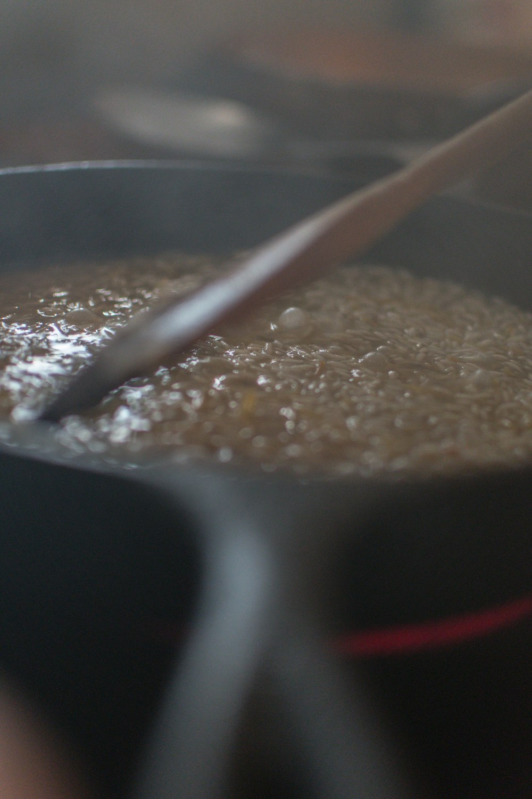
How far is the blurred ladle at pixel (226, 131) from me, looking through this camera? Approximately 72.0 cm.
